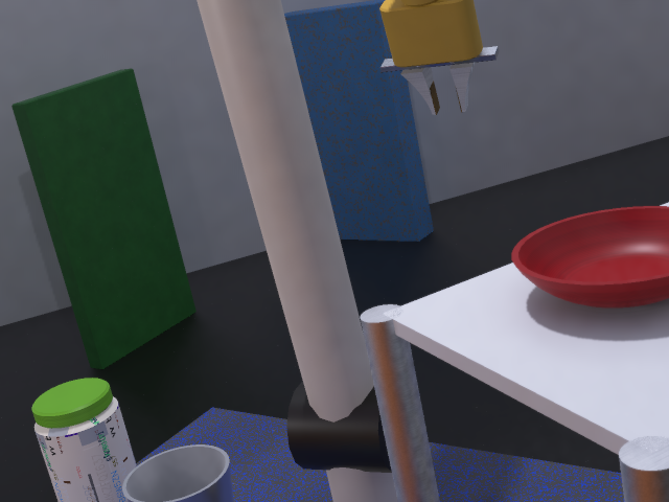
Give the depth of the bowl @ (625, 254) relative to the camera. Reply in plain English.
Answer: The camera sees the bowl @ (625, 254) at a depth of 449 mm.
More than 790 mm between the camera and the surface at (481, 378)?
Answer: no
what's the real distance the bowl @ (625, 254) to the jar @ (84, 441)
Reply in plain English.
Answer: The vector from the bowl @ (625, 254) to the jar @ (84, 441) has a length of 576 mm.
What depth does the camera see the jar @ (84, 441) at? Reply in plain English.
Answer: The jar @ (84, 441) lies at roughly 880 mm from the camera.
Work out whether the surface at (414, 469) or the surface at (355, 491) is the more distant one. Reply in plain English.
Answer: Of the surface at (414, 469) and the surface at (355, 491), the more remote from the camera is the surface at (355, 491).
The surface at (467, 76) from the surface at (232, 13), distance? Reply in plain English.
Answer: Going straight from the surface at (467, 76) to the surface at (232, 13) covers 396 mm.
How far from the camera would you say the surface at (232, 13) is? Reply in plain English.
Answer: The distance between the lens and the surface at (232, 13) is 612 mm.
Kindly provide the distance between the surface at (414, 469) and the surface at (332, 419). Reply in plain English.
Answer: The estimated distance from the surface at (332, 419) to the surface at (414, 469) is 259 mm.
